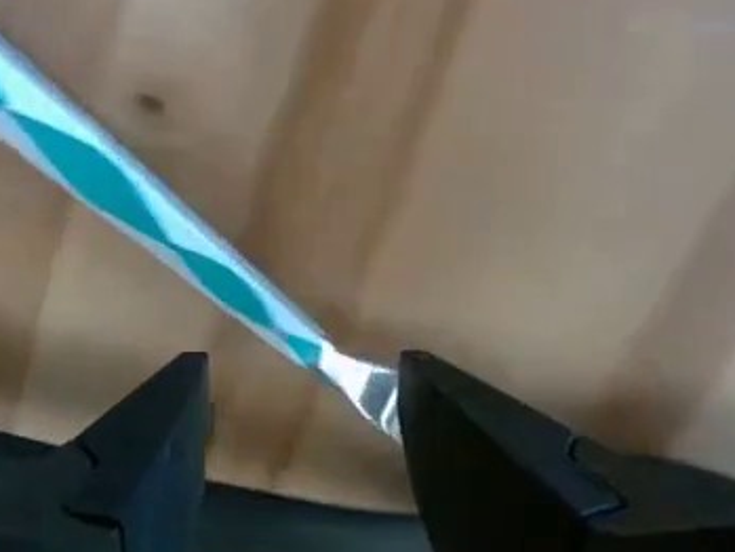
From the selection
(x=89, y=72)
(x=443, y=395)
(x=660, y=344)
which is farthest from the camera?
(x=660, y=344)

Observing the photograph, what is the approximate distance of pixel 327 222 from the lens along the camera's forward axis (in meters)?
0.128

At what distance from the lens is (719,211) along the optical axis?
0.136 m

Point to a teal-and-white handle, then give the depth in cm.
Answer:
(66,148), 11.3 cm

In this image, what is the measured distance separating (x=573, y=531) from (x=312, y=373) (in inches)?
3.12

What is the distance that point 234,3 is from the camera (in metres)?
0.113

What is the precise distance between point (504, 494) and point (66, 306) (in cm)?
9.2

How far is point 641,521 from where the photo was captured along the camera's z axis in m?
0.063

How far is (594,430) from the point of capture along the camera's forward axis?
0.492 feet

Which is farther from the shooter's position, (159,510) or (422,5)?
(422,5)

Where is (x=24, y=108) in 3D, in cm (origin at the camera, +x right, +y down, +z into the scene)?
(-5.9, -2.9, 10.9)

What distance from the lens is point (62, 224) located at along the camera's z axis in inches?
4.83

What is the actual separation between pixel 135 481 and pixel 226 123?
7.4cm

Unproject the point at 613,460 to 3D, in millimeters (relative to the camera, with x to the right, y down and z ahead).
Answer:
(25, 19, 77)

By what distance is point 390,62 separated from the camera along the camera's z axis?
0.392 ft

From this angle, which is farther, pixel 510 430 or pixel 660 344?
pixel 660 344

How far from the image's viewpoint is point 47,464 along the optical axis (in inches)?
2.54

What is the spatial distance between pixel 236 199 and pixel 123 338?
37 mm
